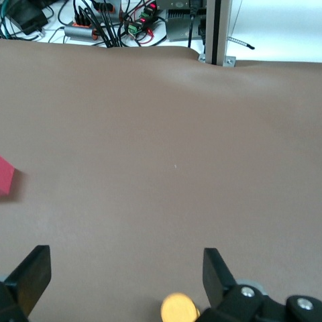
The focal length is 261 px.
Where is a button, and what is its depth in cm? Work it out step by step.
Location: (178, 309)
Opposite edges: (161, 307), (196, 307)
Size in the image = 196 - 161 = 35 px
True size: about 3.8 cm
Distance = focal length * true size / size in the image = 261 * 3.8 / 35 = 28.3 cm
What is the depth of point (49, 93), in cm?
61.5
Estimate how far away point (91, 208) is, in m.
0.446
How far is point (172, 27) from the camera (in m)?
0.633
